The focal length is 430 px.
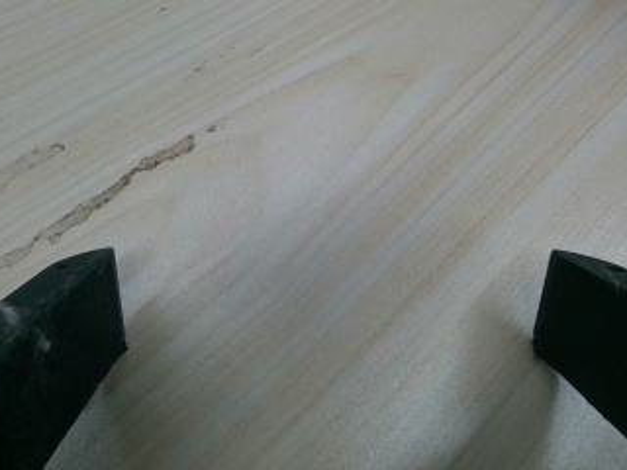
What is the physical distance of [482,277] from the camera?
0.363 feet

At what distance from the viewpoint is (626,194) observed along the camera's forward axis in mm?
124

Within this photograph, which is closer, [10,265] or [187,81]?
[10,265]

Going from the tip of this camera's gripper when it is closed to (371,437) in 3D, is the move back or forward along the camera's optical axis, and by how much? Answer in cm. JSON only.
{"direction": "back", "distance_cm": 2.1}

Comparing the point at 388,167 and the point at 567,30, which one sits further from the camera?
the point at 567,30

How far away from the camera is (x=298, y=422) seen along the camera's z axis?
93 mm

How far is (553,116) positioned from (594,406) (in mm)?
94

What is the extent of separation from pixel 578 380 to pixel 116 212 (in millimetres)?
112

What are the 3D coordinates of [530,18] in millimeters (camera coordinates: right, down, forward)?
(77, -77, 155)

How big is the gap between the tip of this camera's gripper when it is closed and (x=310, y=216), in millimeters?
13

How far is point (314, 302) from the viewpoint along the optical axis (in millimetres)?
106

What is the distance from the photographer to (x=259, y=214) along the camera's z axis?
0.12 m

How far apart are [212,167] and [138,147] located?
0.94 inches

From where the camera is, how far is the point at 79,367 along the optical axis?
7.0cm

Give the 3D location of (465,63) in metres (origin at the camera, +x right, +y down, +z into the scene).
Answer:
(0.050, -0.057, 0.144)

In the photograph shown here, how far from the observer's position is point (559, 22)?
0.508 feet

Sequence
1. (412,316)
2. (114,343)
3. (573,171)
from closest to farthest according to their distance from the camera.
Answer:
(114,343) → (412,316) → (573,171)

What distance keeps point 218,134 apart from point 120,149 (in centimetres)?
2.9

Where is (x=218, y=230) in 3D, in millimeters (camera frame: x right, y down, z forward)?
(-26, -1, 113)

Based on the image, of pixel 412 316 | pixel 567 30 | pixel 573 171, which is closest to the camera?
pixel 412 316

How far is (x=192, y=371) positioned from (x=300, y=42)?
0.11 m

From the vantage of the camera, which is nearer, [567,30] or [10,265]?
[10,265]

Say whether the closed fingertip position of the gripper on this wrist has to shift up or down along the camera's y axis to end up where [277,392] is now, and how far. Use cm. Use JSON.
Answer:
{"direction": "down", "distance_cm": 2.8}

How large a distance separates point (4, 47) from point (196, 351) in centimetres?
12.8

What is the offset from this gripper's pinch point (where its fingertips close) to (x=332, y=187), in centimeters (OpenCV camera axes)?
(0.2, -2.1, 0.7)

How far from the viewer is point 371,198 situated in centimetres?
11.9

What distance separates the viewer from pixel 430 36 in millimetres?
149
